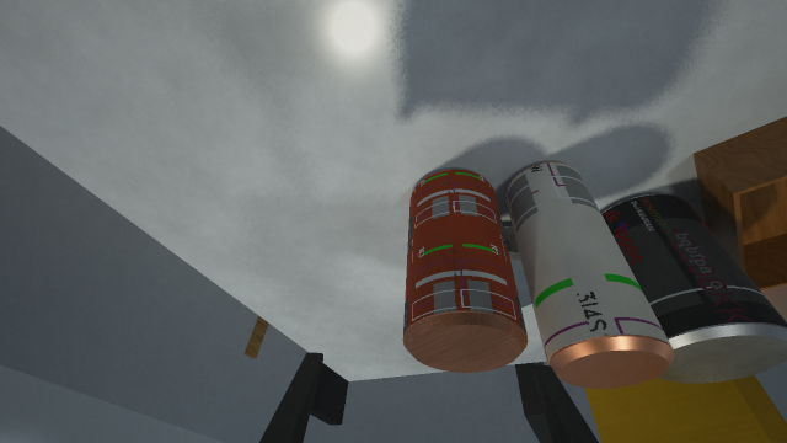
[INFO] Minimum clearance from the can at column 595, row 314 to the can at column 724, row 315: 1 inch
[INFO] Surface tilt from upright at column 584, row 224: 0°
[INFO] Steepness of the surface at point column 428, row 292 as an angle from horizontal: 90°
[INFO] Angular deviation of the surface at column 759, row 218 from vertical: 90°
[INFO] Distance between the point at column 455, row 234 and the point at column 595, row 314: 3 inches
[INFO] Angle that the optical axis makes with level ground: 45°
